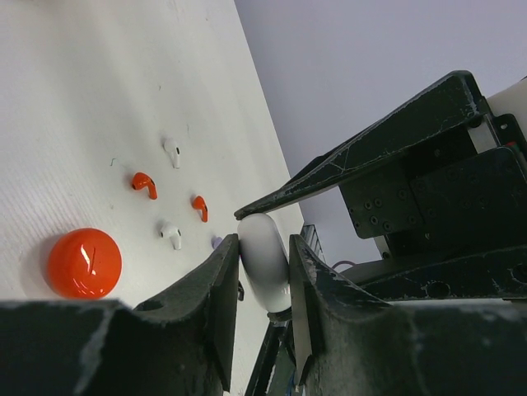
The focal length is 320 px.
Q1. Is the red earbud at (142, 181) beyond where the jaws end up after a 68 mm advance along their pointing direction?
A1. Yes.

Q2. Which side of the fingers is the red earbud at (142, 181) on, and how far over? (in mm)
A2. left by 108

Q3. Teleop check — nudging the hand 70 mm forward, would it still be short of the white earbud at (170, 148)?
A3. Yes.

